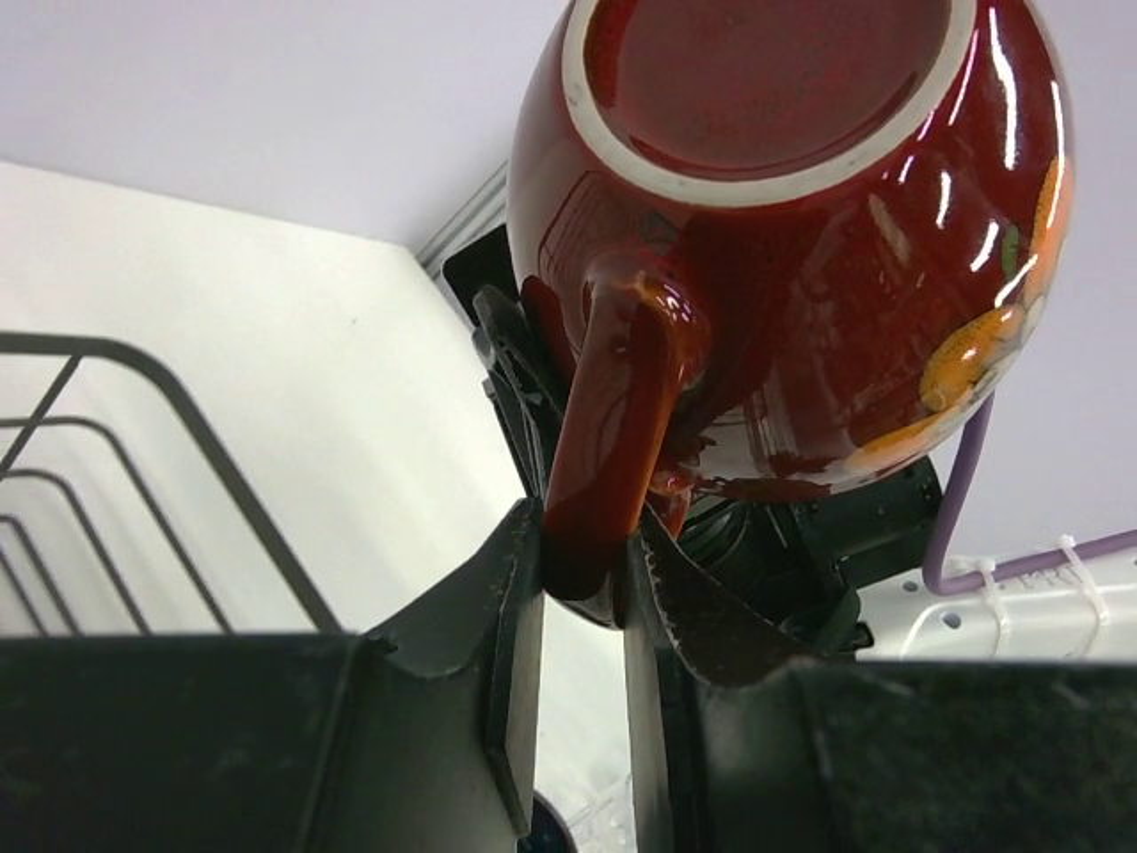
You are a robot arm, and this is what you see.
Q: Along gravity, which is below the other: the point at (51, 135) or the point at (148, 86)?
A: point at (51, 135)
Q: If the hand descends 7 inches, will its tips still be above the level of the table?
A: yep
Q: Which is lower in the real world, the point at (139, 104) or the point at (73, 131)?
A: point at (73, 131)
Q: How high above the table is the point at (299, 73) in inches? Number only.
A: 5.3
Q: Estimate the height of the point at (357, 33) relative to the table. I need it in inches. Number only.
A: 7.3
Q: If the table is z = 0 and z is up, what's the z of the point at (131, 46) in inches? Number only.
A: 4.0
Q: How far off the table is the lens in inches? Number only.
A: 12.0
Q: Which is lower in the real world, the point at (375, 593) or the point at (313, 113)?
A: point at (375, 593)
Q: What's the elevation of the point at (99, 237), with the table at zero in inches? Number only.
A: 0.0
